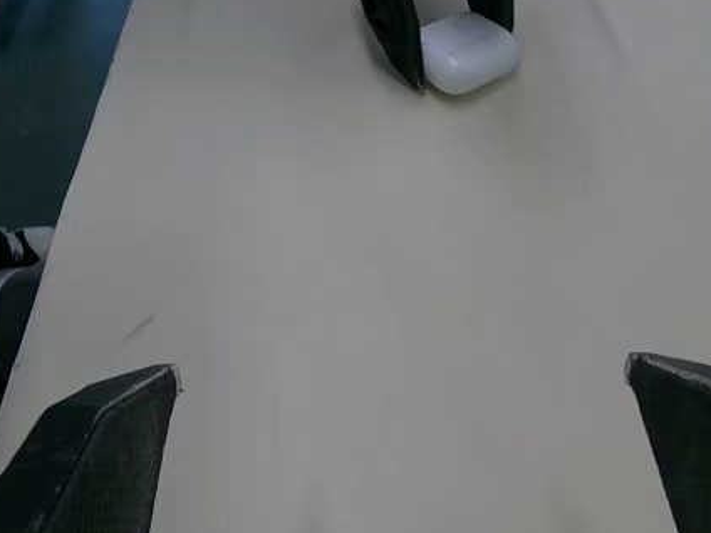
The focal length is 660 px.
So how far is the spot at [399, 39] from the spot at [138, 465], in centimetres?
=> Around 27.4 cm.
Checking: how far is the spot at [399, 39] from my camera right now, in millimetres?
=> Approximately 317 mm.
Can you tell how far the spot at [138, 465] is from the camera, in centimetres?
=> Somewhere near 8.3 cm.
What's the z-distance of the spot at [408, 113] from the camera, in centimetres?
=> The camera is 32.0 cm from the spot at [408, 113].
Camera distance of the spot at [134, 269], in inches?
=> Somewhere near 10.5 in.
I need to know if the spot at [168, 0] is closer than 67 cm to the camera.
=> Yes
